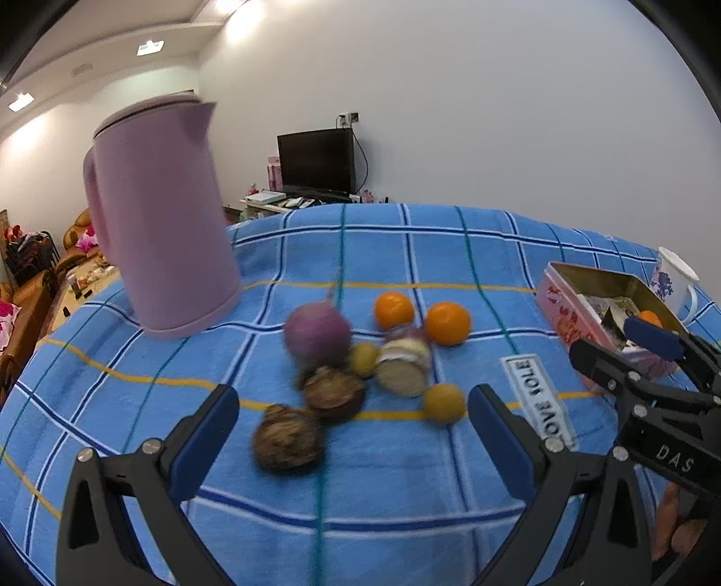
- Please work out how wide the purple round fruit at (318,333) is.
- About 4.7cm.
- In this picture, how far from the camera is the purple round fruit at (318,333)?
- About 17.7cm.
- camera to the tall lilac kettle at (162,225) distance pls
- About 19.0cm.
